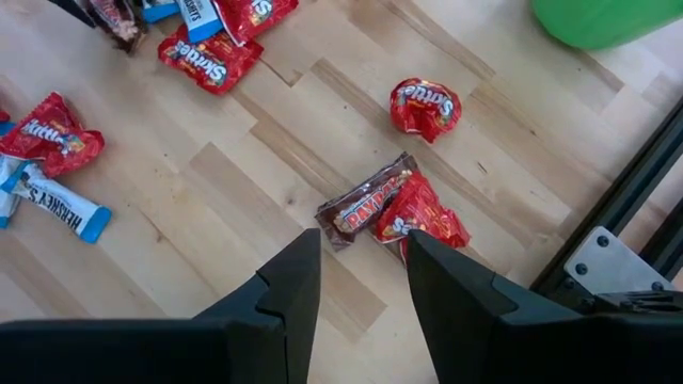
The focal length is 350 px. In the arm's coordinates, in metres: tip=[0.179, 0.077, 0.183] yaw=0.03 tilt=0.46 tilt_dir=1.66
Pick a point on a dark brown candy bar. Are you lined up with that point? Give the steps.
Dark brown candy bar: at (349, 212)
Where the gripper would land: (358, 232)
Error right in the image ≈ -0.007 m
Error up in the image ≈ 0.017 m
Image right, in the arm's axes = (cos(yaw), sin(yaw)) = (cos(0.03), sin(0.03)) = (1.000, 0.030)
Image up, in the arm's axes = (-sin(yaw), cos(yaw)) = (-0.030, 1.000)
Move = error right * image right + error up * image up = -0.007 * (1.000, 0.030) + 0.017 * (-0.030, 1.000) = (-0.008, 0.017) m
New position = tip + move = (0.179, 0.077) + (-0.008, 0.017) = (0.171, 0.094) m
Length of the move = sqrt((-0.008)^2 + 0.017^2) = 0.019 m
Lined up (within 0.02 m)? 0.019 < 0.02, so yes
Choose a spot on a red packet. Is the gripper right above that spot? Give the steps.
Red packet: at (215, 62)
Where the gripper would land: (358, 232)
Error right in the image ≈ -0.132 m
Error up in the image ≈ 0.156 m
Image right, in the arm's axes = (cos(yaw), sin(yaw)) = (cos(0.03), sin(0.03)) = (1.000, 0.030)
Image up, in the arm's axes = (-sin(yaw), cos(yaw)) = (-0.030, 1.000)
Move = error right * image right + error up * image up = -0.132 * (1.000, 0.030) + 0.156 * (-0.030, 1.000) = (-0.137, 0.152) m
New position = tip + move = (0.179, 0.077) + (-0.137, 0.152) = (0.042, 0.229) m
Length of the move = sqrt((-0.137)^2 + 0.152^2) = 0.205 m
Lined up (within 0.02 m)? 0.205 >= 0.02, so no
